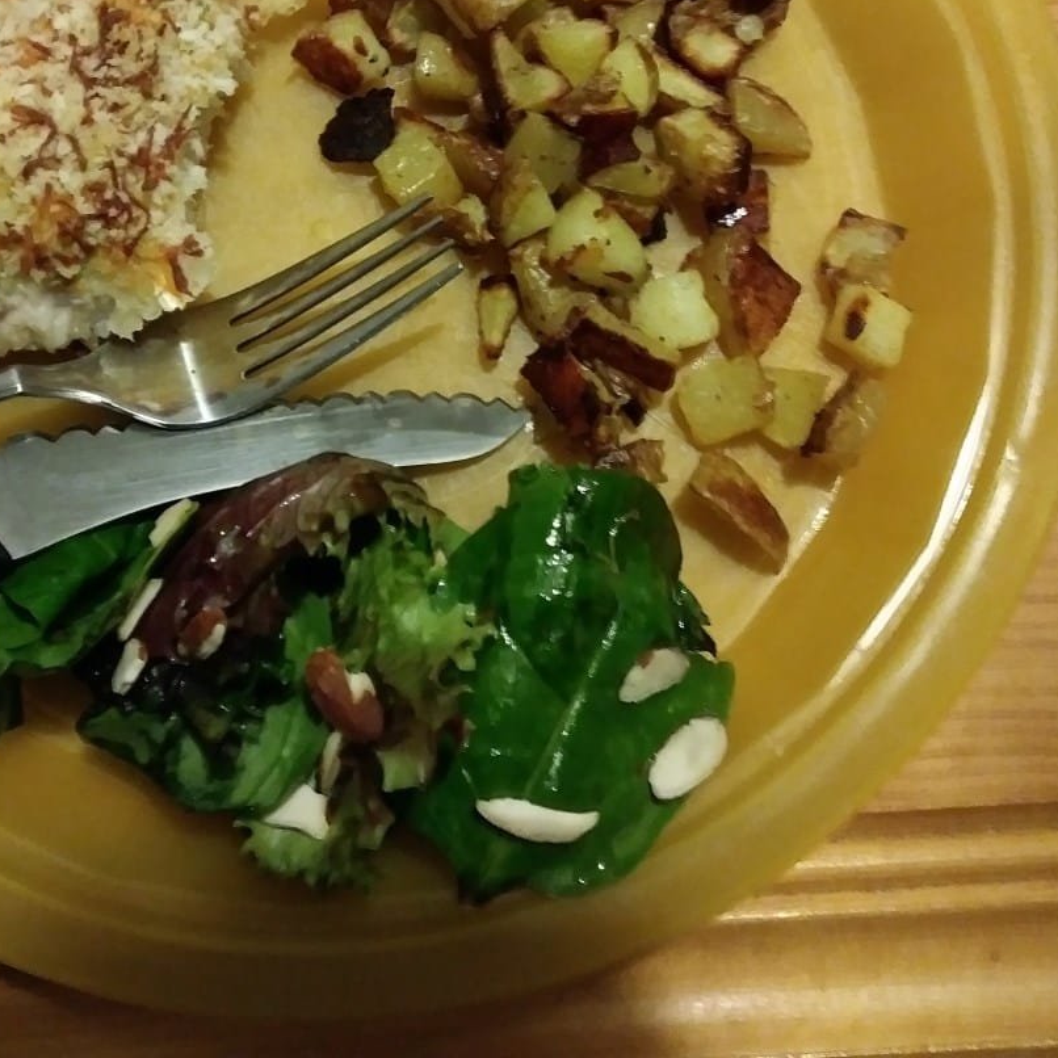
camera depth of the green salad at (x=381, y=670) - 27.7 cm.
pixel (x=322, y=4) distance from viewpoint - 34.2 cm.
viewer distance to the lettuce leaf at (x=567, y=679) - 28.2 cm.
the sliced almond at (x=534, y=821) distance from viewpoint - 27.5 cm.
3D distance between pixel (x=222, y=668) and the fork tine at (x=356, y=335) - 6.4 cm.
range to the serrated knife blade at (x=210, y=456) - 29.9 cm.
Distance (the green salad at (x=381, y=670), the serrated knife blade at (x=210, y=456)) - 4.9 cm.
